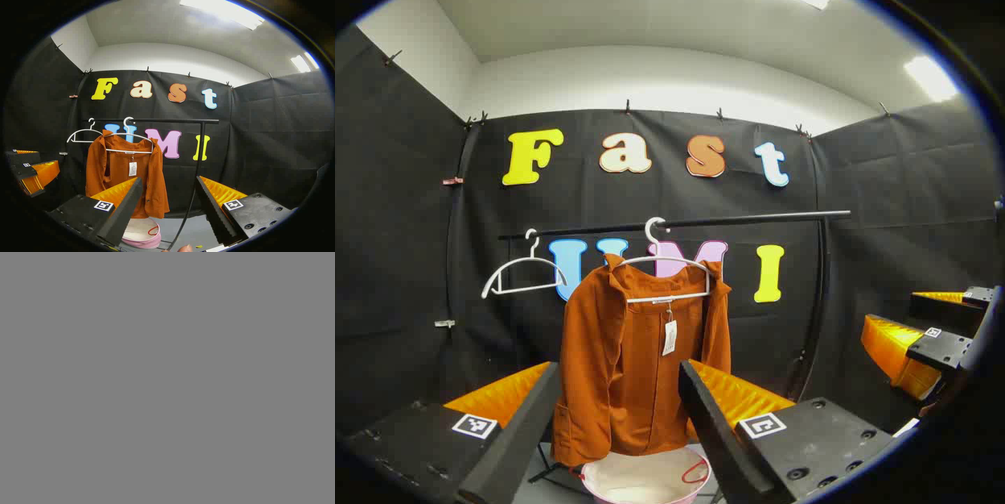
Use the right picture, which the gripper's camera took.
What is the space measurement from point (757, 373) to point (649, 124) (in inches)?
58.98

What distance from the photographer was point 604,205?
1.105 metres

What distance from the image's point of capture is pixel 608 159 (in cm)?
111.1

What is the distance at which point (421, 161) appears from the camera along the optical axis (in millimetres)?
669

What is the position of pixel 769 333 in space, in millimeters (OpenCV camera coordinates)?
(497, 436, 1125)

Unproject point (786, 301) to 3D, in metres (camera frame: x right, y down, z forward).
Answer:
(0.584, 0.269, 1.159)

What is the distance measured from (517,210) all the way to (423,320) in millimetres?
749

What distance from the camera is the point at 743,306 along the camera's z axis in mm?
1105

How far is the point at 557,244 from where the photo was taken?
40.53 inches

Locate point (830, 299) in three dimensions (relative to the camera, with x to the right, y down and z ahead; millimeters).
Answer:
(830, 262, 1101)

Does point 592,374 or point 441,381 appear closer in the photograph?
point 592,374

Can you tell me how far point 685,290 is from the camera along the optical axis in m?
0.635

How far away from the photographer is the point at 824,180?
1.151 metres

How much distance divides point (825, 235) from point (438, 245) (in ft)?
6.300

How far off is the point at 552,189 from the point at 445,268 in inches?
28.01

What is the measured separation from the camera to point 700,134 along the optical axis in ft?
3.772

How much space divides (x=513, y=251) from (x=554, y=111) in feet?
2.960

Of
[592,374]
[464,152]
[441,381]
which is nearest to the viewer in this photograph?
[592,374]

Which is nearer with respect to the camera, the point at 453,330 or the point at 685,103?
the point at 453,330

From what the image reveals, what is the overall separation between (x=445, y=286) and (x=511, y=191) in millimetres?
634

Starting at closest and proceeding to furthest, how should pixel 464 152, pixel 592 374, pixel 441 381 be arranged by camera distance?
pixel 592 374 → pixel 441 381 → pixel 464 152

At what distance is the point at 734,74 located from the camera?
4.262 ft

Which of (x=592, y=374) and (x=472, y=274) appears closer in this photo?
(x=592, y=374)
